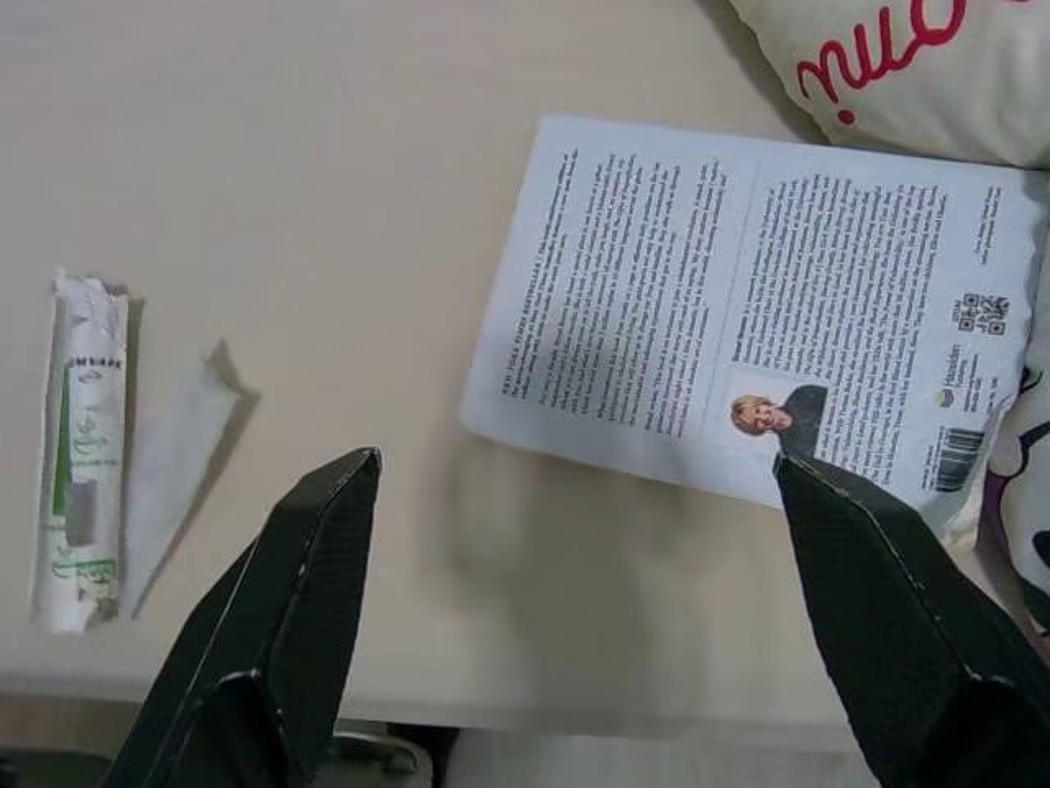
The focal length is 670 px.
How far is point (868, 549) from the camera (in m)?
0.081
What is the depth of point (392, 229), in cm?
28.5
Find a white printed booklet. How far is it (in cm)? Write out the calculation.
Location: (755, 322)
Edges: (727, 494), (782, 142)
Apparent size = sqrt((782 - 727)^2 + (494 - 142)^2) = 356 px
Actual size: about 13.6 cm
Depth = focal length * actual size / apparent size = 670 * 13.6 / 356 = 25.6 cm
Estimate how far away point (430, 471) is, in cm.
26.3
